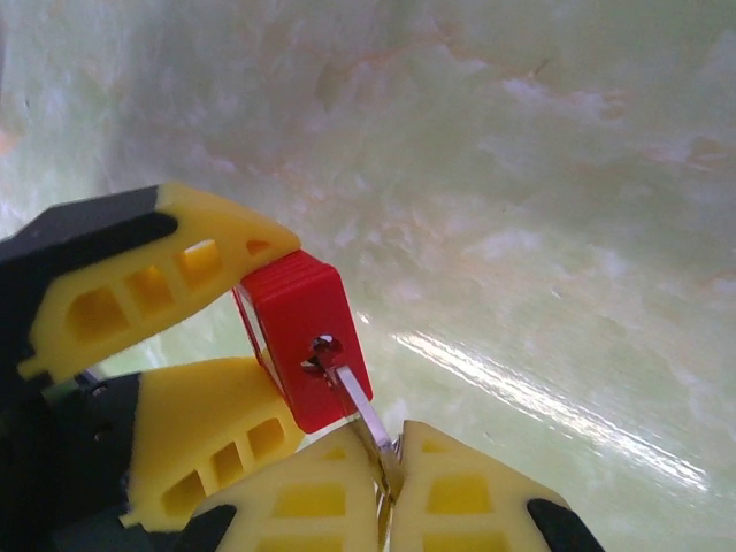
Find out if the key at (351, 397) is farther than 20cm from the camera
No
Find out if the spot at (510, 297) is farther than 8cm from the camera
Yes
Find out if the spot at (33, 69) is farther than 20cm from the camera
Yes
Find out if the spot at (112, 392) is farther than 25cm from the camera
No
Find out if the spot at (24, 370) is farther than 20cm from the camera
No
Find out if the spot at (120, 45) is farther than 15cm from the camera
Yes
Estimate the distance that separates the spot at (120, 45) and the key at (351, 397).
27.8cm
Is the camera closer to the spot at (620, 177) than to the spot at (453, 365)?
Yes
